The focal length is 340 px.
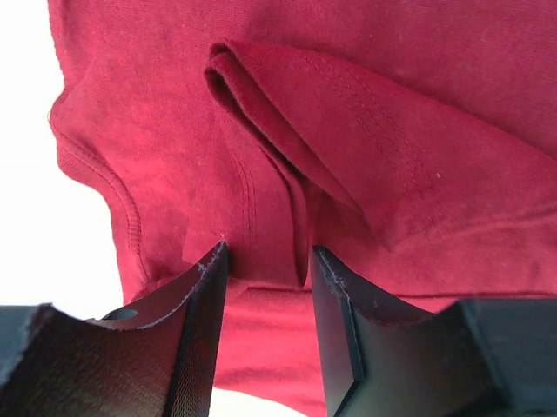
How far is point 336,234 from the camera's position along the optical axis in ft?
0.465

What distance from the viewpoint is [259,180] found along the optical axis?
133mm

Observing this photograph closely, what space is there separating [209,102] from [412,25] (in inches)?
3.15

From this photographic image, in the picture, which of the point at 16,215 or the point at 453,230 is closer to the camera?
the point at 453,230

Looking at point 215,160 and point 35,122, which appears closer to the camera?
point 215,160

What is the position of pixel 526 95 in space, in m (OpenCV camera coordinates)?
(0.070, -0.032, 0.095)

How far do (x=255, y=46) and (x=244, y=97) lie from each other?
16 mm

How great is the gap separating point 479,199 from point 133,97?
0.471ft

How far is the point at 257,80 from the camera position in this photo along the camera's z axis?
109 mm

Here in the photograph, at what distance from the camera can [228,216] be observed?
146mm

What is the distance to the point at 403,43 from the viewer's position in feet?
0.333

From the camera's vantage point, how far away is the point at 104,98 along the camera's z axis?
15.8cm

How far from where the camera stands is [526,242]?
0.115 metres

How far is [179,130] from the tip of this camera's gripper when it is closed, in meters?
0.068

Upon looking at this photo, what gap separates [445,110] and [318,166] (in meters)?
0.043

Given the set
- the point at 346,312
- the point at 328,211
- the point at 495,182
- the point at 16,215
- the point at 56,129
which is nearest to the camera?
the point at 346,312

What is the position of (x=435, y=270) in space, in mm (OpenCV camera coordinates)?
(62, 24, 134)

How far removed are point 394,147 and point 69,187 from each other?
0.195 meters

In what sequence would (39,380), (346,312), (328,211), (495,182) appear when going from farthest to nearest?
(328,211) > (495,182) > (346,312) > (39,380)

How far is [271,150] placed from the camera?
0.123m

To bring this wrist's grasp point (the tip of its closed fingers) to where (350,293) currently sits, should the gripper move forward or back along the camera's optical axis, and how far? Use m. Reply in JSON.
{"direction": "back", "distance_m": 0.060}

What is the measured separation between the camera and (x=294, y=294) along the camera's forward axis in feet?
0.546

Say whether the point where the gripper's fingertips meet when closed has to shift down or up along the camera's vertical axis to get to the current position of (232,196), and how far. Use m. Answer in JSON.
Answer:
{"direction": "up", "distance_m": 0.024}

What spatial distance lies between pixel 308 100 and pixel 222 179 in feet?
0.177

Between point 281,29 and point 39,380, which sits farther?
point 281,29

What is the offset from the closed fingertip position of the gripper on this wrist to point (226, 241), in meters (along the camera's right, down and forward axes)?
(-0.020, -0.004, 0.001)

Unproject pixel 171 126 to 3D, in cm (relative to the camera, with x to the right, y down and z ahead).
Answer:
(-4.8, -3.8, 15.3)
